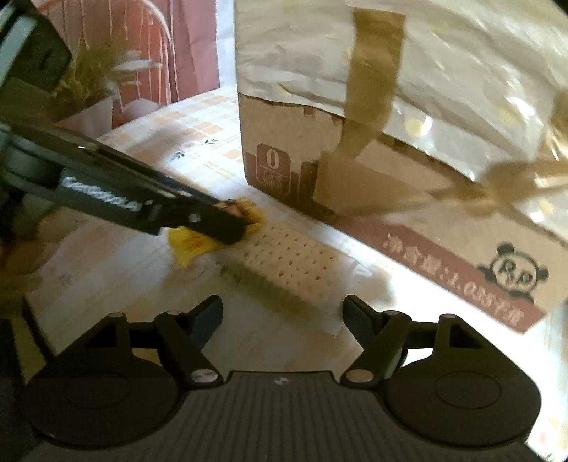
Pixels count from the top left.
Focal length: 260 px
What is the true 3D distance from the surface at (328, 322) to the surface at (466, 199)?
Approx. 4.3 inches
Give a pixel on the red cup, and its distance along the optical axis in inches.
This photo doesn't show any red cup.
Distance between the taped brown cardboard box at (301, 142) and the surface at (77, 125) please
Approx. 18.2 inches
